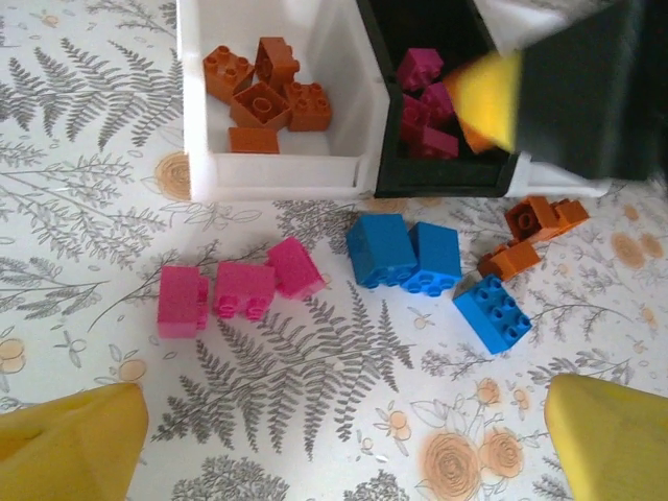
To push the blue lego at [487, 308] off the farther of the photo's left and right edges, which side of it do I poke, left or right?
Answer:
Right.
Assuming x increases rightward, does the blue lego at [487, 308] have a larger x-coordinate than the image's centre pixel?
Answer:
Yes.
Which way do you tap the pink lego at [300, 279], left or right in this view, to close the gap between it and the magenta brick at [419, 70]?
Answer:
Right.
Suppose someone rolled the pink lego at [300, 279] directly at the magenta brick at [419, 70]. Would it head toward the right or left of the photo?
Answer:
Right.
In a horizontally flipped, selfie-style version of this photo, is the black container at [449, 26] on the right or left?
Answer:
Left.
